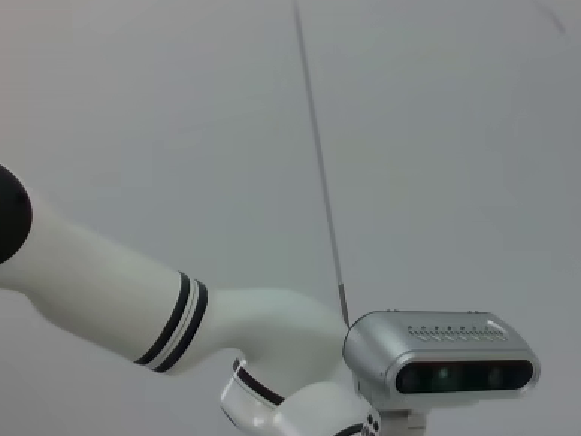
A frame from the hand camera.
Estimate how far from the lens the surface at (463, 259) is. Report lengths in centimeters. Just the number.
81.2
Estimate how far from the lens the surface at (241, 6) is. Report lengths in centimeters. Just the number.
79.4
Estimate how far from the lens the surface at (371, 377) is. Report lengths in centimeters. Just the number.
41.4
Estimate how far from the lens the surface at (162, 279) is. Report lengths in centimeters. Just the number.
47.5
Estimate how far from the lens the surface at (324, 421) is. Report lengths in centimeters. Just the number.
44.3
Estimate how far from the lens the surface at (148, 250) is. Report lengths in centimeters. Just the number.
80.7
